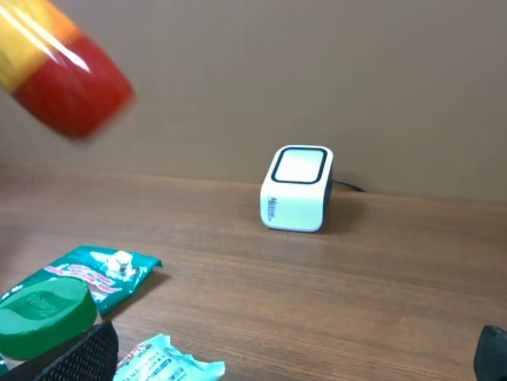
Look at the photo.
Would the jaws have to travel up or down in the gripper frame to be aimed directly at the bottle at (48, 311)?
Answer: down
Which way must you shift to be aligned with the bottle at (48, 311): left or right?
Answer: left
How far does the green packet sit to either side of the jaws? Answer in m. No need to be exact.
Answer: 0.21 to the left
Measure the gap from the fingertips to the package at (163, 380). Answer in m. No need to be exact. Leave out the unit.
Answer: 0.21
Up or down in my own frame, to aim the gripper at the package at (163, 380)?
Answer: down
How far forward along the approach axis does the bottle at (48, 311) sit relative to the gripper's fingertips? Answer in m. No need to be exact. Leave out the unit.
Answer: 0.14
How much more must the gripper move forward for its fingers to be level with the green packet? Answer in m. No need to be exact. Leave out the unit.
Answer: 0.28
